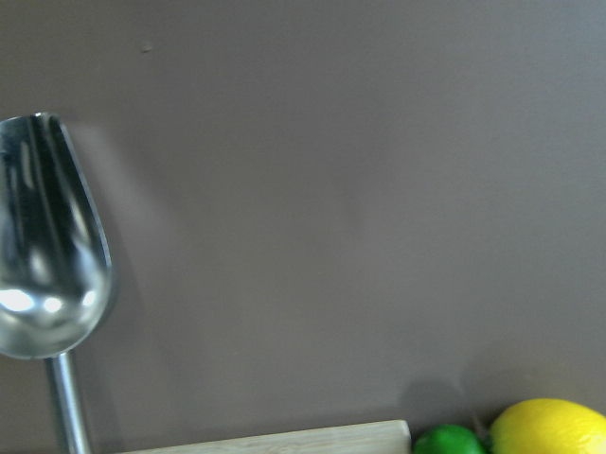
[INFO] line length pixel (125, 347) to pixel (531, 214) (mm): 286
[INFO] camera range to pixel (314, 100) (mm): 270
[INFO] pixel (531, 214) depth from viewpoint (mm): 278
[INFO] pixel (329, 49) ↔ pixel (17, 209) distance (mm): 223
